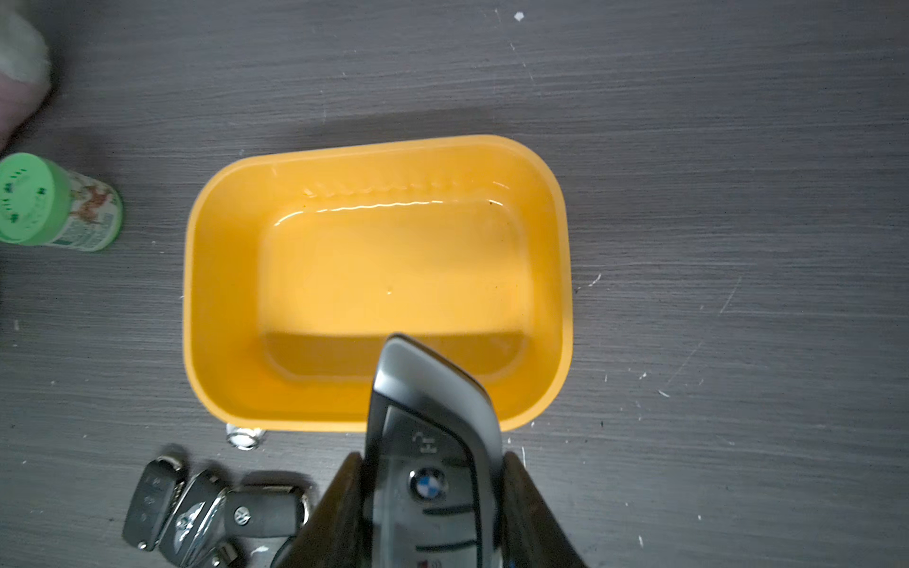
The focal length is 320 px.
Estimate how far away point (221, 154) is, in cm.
29.3
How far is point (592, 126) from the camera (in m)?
0.247
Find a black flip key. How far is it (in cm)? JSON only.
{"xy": [263, 511], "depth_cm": 24.8}
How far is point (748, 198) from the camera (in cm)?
22.8
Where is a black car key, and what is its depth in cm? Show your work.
Pixel: (162, 478)
Edges: (133, 493), (170, 509)
Size in pixels = √((170 − 133)² + (509 − 493)²) = 40 px
True size ≈ 3.4 cm
Distance from the camera = focal length × true size / size in pixels = 320 × 3.4 / 40 = 27.2 cm
